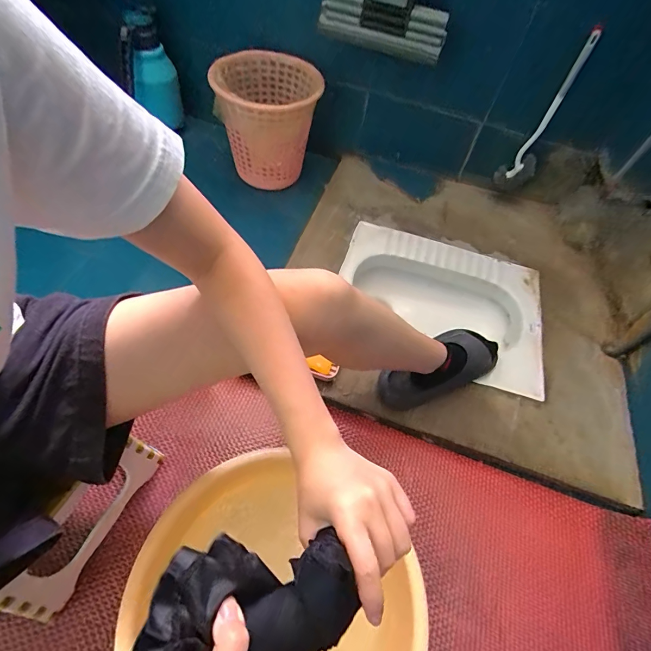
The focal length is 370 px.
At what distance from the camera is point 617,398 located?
0.754m

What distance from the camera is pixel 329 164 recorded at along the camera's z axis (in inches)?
44.53

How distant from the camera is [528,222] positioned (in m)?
1.066

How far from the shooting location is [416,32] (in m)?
0.812

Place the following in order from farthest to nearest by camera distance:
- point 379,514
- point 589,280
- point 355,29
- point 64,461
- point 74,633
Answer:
point 589,280 > point 355,29 > point 74,633 > point 64,461 > point 379,514

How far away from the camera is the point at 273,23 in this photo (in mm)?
1089

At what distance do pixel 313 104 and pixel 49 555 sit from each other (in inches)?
39.50

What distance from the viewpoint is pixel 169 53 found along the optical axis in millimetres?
1062

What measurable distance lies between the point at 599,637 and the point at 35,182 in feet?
2.931

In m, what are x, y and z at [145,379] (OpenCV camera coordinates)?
(-0.215, 0.064, 0.444)

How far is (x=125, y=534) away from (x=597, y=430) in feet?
2.811

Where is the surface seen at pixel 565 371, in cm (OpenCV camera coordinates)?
(51.8, 9.9, 80.2)

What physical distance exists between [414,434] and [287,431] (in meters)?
0.464

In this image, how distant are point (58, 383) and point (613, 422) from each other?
90.7 cm

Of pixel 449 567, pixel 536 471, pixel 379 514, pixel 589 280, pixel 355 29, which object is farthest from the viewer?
pixel 589 280

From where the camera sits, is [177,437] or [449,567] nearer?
[449,567]

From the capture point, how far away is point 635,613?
0.593 metres

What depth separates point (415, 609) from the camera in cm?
46.4

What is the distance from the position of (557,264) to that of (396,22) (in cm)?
70.9

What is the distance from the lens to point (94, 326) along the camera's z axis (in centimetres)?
39.0

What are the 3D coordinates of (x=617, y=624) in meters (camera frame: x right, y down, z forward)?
(0.460, 0.471, 0.587)

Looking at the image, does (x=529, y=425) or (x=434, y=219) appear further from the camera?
(x=434, y=219)

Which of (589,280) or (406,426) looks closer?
(406,426)
